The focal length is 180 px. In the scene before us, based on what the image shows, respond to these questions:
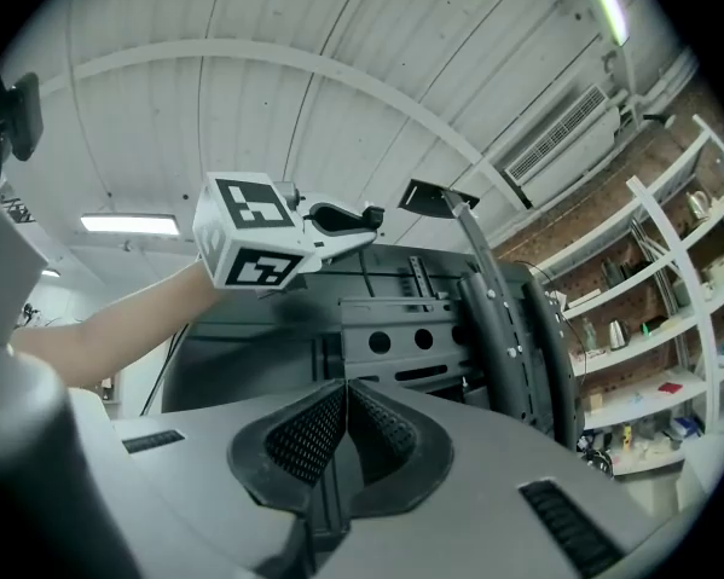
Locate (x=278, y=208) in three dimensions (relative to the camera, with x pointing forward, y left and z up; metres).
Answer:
(0.139, 0.071, 0.070)

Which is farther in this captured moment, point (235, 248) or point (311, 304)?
point (311, 304)

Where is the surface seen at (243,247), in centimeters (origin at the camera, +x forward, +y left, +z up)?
(10.6, 7.8, 2.8)

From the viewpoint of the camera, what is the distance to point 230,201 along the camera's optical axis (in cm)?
10.6

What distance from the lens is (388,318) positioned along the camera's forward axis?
247mm

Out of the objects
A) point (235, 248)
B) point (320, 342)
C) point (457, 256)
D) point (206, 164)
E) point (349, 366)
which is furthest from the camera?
point (206, 164)

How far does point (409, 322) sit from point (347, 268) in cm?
18.9

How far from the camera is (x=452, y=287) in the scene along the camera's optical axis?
0.440 m

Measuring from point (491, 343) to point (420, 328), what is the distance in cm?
10.5

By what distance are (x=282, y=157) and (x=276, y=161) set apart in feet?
0.198

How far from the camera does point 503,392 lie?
0.195 m

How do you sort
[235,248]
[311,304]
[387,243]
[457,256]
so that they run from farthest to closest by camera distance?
[387,243], [457,256], [311,304], [235,248]

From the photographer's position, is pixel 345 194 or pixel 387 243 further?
pixel 387 243

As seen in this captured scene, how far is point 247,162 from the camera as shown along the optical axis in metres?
1.128

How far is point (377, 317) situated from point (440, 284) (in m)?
0.260

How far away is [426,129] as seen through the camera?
1.115 meters

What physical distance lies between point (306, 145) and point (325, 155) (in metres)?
0.169

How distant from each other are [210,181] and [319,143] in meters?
1.468

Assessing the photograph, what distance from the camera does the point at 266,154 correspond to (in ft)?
3.659

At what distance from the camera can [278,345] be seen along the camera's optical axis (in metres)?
0.272

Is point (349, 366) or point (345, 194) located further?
point (345, 194)

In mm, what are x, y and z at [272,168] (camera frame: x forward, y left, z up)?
(1232, 717, 994)

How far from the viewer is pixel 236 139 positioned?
37.30 inches
